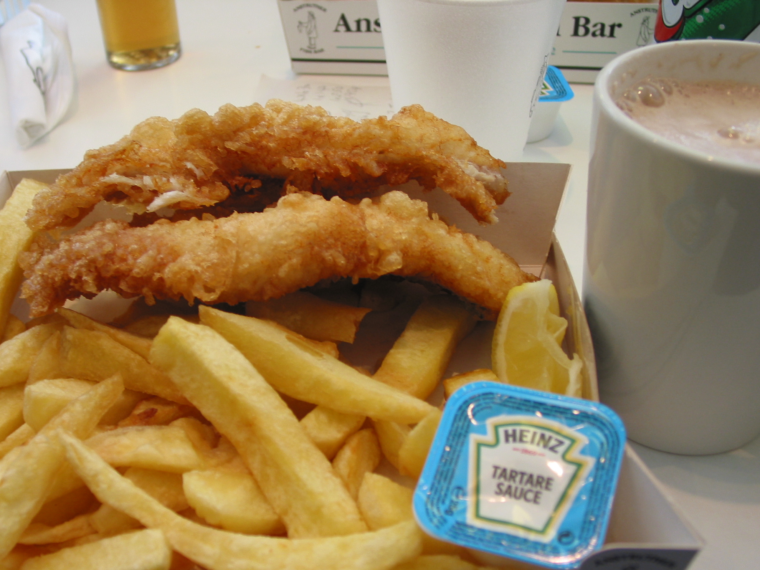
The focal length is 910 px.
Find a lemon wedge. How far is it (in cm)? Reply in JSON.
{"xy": [534, 342], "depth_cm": 29.6}
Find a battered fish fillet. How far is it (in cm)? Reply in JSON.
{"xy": [267, 254], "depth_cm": 29.8}
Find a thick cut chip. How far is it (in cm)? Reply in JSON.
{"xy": [251, 547], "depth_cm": 24.8}
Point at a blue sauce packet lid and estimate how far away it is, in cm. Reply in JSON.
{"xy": [521, 475], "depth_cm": 24.3}
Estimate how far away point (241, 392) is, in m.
0.27
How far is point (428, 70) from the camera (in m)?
0.42
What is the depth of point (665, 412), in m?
0.29
